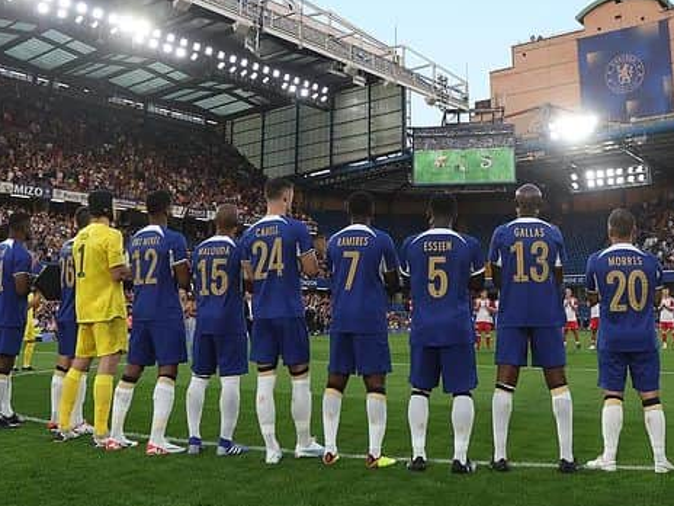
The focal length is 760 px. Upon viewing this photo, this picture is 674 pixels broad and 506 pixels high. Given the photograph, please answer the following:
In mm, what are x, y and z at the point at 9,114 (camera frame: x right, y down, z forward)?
(-17661, -7742, 42560)

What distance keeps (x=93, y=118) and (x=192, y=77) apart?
6.98 m

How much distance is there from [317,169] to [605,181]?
763 inches

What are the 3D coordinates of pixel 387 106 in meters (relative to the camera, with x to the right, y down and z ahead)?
(3.08, -8.82, 44.82)

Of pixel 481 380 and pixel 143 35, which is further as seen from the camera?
pixel 143 35

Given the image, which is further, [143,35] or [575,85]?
[575,85]

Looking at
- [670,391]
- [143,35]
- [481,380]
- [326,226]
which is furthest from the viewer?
[326,226]

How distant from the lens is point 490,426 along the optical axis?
908cm

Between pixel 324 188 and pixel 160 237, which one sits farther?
pixel 324 188

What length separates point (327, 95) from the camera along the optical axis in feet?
155

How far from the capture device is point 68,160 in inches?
1666

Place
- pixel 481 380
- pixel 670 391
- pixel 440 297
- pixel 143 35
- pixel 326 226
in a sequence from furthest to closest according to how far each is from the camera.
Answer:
pixel 326 226
pixel 143 35
pixel 481 380
pixel 670 391
pixel 440 297

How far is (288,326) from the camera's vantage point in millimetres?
7038

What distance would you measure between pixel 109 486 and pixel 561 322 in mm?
3655

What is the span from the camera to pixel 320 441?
7.98m

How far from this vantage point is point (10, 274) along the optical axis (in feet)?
29.9

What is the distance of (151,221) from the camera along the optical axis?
7993 millimetres

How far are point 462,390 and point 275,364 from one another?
170 centimetres

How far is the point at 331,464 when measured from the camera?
261 inches

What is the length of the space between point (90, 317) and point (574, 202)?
48.5 metres

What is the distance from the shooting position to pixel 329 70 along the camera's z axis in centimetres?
4281

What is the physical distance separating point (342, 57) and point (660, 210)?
76.2 feet

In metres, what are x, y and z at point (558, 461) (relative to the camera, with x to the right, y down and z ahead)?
(1.87, 1.71, 6.54)
